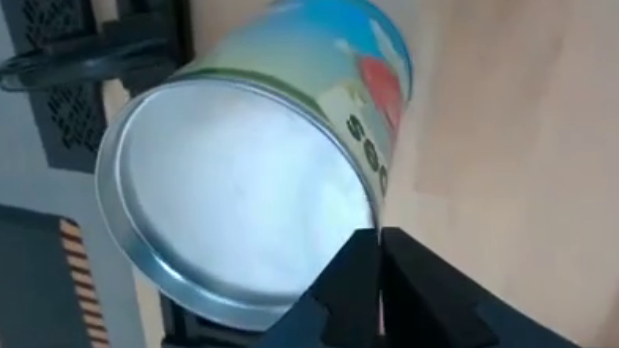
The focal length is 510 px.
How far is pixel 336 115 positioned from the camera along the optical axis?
106 millimetres

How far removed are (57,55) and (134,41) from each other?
0.031m

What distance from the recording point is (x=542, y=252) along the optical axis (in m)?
0.213

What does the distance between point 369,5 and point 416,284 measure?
123 mm

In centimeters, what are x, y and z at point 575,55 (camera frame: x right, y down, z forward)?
(9.2, -4.1, 17.1)

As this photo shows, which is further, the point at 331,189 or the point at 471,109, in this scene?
the point at 471,109

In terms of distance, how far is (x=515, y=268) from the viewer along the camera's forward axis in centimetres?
22.0

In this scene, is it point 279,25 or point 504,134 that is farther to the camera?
point 504,134

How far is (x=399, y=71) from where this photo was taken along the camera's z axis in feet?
0.535

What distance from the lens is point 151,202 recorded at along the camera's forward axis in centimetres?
12.5

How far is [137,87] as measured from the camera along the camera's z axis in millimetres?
193

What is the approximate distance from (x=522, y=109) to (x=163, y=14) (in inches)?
5.30

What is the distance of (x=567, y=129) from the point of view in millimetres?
184

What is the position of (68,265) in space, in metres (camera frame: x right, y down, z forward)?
(-0.779, 0.295, 1.686)

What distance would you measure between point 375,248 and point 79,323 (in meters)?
1.975

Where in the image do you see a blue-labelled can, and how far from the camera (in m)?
(255, 166), 0.115 m

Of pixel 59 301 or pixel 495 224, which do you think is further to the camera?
pixel 59 301

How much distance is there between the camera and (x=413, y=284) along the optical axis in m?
0.078
